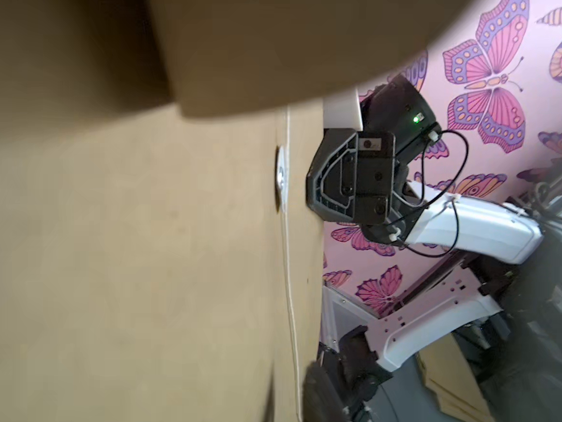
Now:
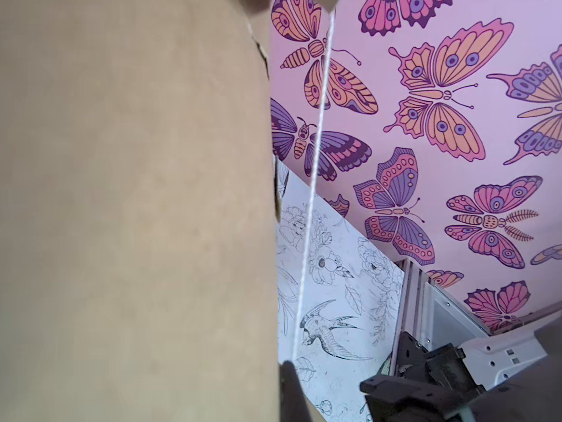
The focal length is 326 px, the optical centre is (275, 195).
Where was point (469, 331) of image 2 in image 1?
[362, 319]
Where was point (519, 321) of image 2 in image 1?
[398, 300]
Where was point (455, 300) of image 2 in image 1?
[348, 295]
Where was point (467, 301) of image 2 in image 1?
[357, 293]
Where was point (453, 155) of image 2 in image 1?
hidden
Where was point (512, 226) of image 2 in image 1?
hidden
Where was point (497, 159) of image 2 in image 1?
hidden
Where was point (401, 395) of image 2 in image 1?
moved
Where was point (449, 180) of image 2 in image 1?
hidden
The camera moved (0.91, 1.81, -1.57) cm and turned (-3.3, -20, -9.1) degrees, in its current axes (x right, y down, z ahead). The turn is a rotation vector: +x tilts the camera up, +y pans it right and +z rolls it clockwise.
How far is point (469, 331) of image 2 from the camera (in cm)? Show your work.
In image 1: (362, 319)
Lens distortion: small, but non-square pixels can throw off triangulation
Depth by eye ≈ 78.1 cm
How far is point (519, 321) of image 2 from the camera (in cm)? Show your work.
In image 1: (398, 300)
Lens distortion: small, but non-square pixels can throw off triangulation
Depth by eye ≈ 77.2 cm
